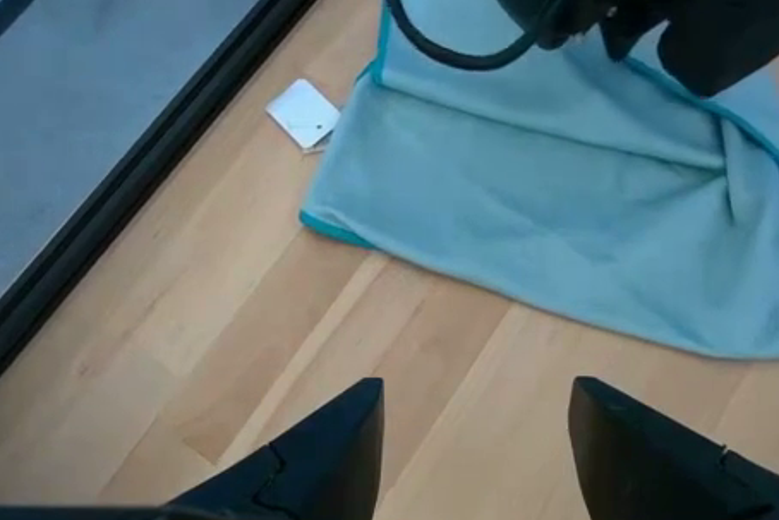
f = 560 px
**Question:** The blue towel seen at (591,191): left or right of the hand? Format: JSON
**Answer:** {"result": "right"}

**Question:** Say whether the small white tag seen at (301,110) is less than 72 centimetres from the pincer tips. Format: JSON
**Answer:** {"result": true}

**Question:** Vertical misalignment, gripper frame, to the blue towel: how much and which way (centimeters)? Format: JSON Use signs: + is up.
**Answer:** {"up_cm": 0.4}

**Question:** What is the remaining forward travel for the fingers to reach the blue towel (centimeters)? Format: JSON
**Answer:** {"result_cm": 26.6}

